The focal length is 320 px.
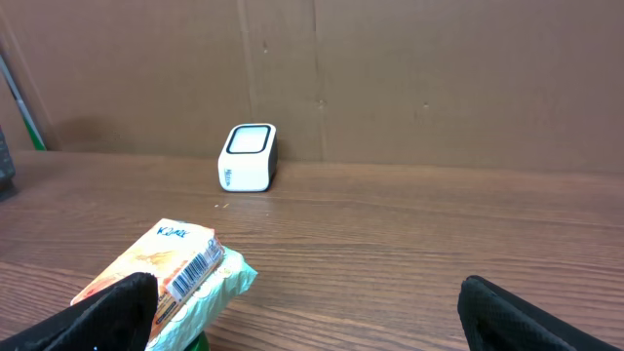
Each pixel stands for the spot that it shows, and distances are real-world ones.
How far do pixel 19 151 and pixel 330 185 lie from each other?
910 millimetres

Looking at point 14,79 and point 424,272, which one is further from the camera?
point 14,79

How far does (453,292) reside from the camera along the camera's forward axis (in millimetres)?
325

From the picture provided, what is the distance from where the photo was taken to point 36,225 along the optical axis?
0.503 metres

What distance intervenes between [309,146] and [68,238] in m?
0.436

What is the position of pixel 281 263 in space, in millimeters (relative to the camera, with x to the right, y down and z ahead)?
(-34, 108, 382)

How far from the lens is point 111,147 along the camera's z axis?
2.734 feet

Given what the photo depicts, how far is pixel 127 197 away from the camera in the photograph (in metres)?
0.573

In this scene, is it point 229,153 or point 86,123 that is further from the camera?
point 86,123

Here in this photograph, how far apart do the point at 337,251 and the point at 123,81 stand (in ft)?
2.145

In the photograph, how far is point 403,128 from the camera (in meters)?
0.595

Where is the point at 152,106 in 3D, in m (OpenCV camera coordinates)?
(-0.367, -0.158, 0.737)

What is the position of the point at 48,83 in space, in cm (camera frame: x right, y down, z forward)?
(-66.9, -23.3, 80.2)

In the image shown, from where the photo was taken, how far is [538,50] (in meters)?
0.486

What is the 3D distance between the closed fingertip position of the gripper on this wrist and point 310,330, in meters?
0.229

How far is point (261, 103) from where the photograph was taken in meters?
0.652

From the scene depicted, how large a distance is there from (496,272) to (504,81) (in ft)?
1.091

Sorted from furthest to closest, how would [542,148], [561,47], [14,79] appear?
[14,79], [542,148], [561,47]

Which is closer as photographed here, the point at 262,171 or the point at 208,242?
the point at 208,242

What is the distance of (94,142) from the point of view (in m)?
0.844

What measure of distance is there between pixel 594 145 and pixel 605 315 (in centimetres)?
35.4

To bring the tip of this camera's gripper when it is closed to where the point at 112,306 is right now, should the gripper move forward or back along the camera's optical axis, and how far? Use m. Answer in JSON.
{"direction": "back", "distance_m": 0.020}

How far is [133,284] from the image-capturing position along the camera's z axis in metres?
0.085

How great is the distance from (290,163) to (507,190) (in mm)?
397

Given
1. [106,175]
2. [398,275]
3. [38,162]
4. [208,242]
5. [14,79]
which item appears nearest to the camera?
[208,242]

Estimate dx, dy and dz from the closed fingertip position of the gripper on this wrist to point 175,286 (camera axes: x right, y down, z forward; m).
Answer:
(-0.078, 0.031, 0.090)

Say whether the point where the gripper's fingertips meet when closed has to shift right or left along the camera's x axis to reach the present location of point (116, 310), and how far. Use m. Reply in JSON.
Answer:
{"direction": "left", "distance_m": 0.047}
